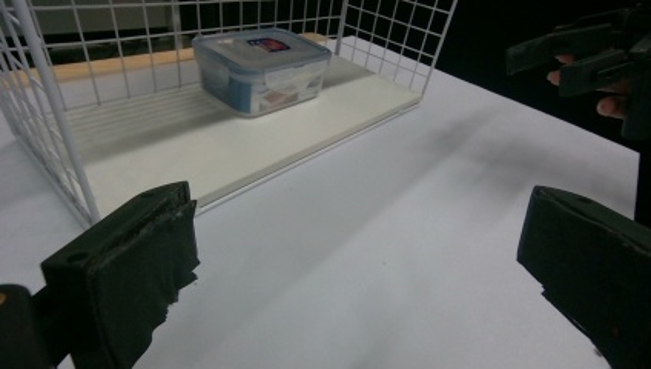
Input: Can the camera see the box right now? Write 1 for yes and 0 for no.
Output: 1
